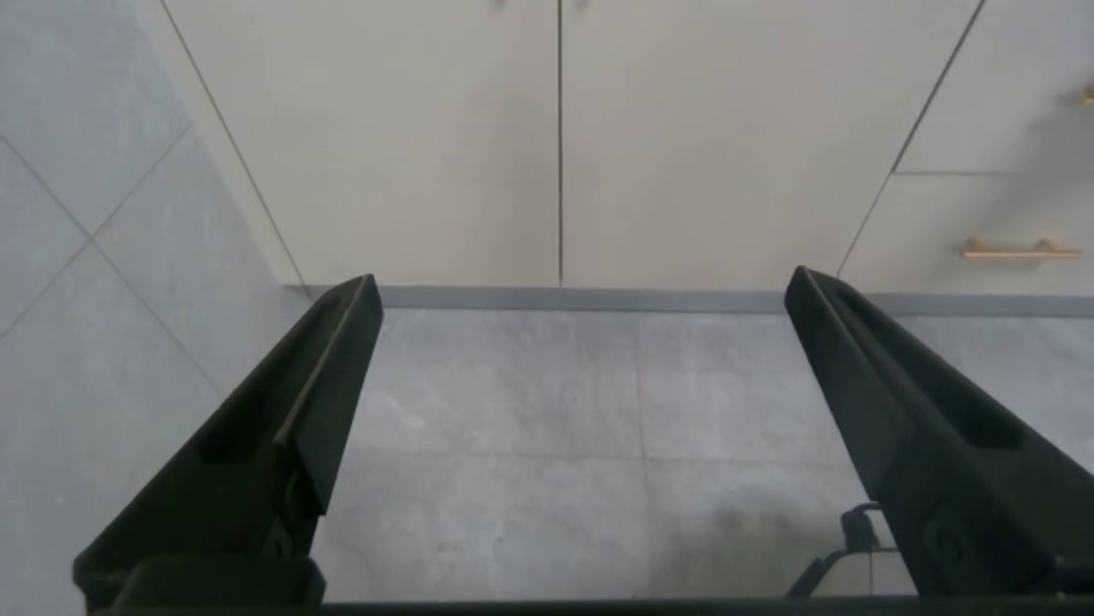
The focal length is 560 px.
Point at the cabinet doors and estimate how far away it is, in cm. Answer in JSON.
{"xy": [718, 118], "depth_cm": 66.1}
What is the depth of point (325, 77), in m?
0.633
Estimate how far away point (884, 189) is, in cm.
73.0
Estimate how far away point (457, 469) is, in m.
0.827
